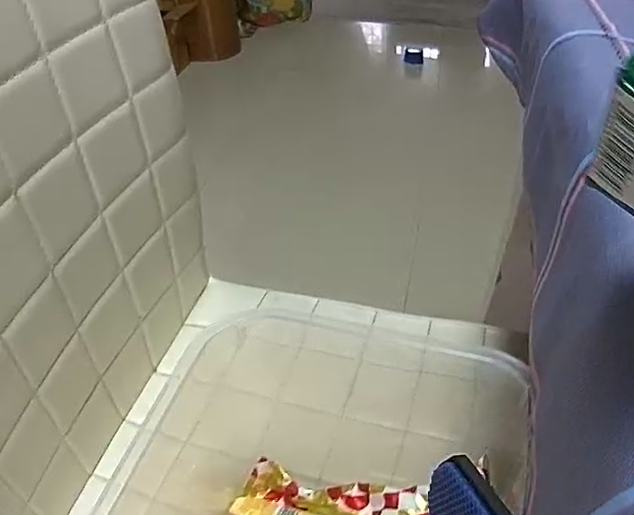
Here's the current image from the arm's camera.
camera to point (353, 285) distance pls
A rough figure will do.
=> About 50 inches from the camera.
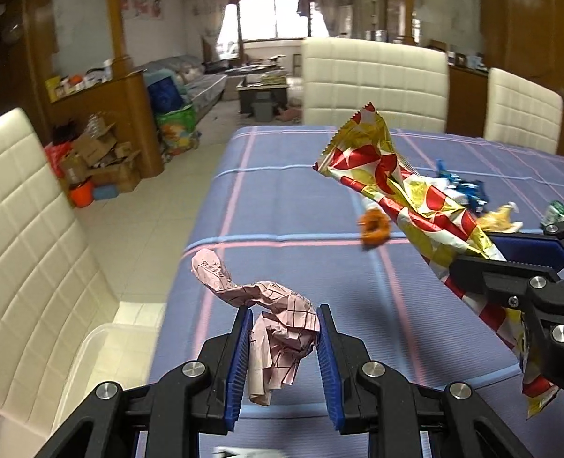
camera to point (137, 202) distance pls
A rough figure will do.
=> About 73 inches from the camera.
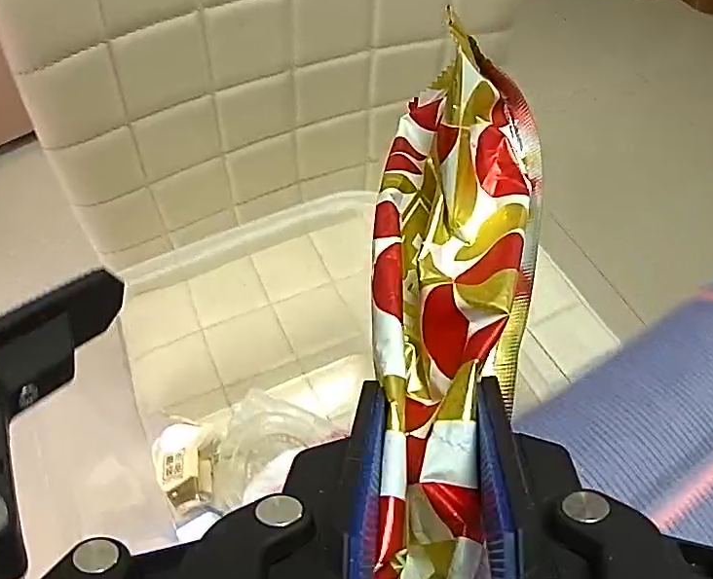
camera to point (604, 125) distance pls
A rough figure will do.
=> About 53 inches from the camera.
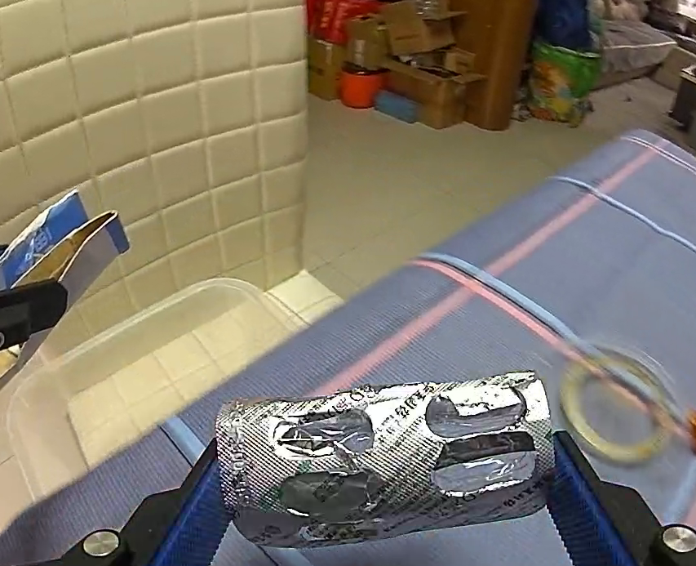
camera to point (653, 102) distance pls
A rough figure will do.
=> About 116 inches from the camera.
